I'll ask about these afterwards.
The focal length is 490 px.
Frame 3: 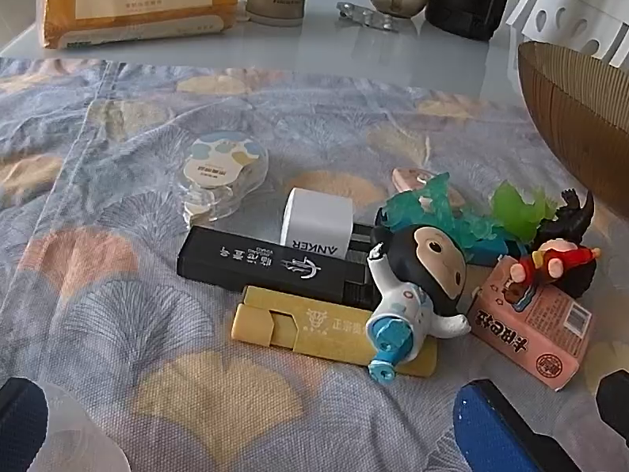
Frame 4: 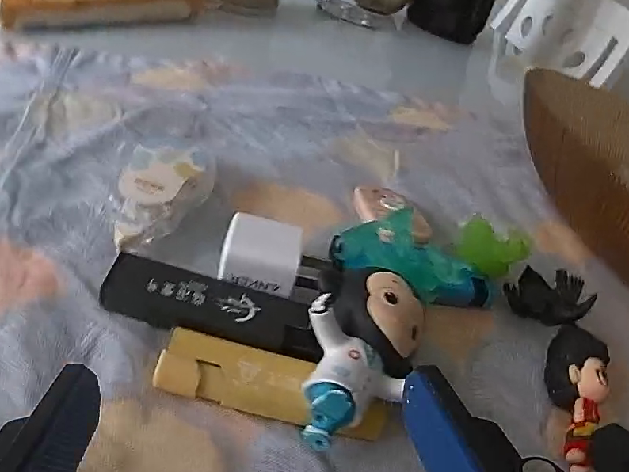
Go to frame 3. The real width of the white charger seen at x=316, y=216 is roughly 0.030 meters.
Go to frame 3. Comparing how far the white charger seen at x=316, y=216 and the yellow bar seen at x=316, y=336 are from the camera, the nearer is the yellow bar.
